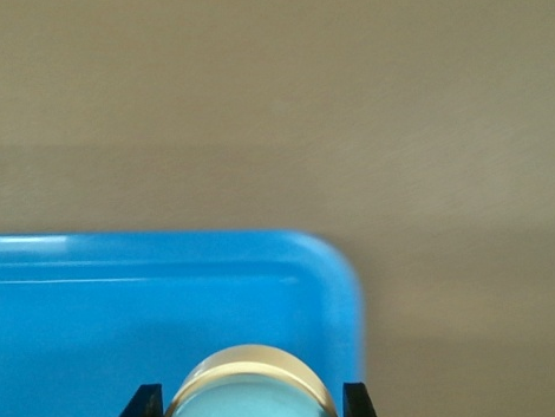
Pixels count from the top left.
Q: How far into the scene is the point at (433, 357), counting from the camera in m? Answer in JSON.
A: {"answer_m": 0.235}
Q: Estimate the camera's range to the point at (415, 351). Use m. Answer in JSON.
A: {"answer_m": 0.235}
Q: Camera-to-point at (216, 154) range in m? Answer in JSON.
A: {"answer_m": 0.231}
